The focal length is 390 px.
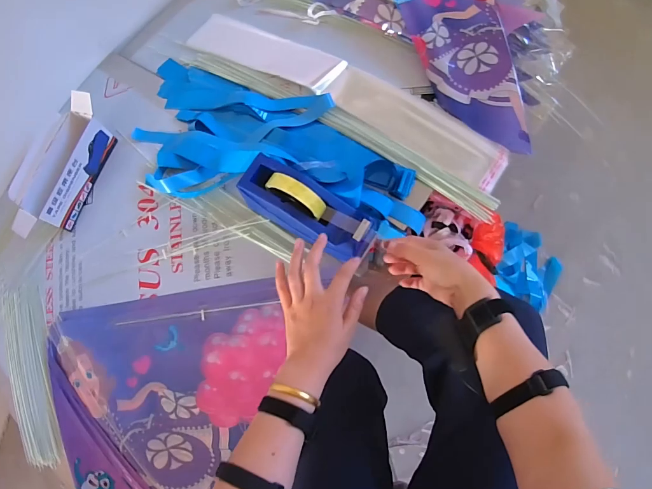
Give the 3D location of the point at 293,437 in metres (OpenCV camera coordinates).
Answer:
(-0.037, 0.208, 0.386)

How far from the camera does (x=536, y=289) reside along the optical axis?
100.9 centimetres

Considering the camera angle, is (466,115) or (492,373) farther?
(466,115)

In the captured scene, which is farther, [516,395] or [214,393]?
[214,393]

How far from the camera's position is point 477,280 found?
16.54 inches

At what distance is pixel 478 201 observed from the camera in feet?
1.989

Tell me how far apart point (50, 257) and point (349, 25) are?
770mm

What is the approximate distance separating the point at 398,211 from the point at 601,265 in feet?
2.769

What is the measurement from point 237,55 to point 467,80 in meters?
0.452

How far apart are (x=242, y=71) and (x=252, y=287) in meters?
0.429

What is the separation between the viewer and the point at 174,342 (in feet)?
1.958

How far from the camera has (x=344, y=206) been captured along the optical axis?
564 millimetres

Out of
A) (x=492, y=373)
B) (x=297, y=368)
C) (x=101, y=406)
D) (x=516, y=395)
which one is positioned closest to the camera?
(x=516, y=395)

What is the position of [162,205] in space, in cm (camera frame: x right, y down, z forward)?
(-29.3, -7.4, 66.0)

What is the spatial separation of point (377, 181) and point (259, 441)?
43.7 centimetres

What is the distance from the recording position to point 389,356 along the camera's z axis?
104.4cm

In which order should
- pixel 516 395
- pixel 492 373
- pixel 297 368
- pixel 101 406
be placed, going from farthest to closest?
pixel 101 406
pixel 297 368
pixel 492 373
pixel 516 395

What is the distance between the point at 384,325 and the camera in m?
0.620

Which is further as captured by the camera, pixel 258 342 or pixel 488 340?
pixel 258 342

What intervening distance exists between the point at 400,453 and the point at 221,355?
0.632 meters

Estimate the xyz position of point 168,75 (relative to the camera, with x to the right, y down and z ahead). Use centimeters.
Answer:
(-34.0, -37.0, 74.3)

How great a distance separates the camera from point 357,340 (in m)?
1.097

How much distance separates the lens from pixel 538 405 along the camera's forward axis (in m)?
0.313
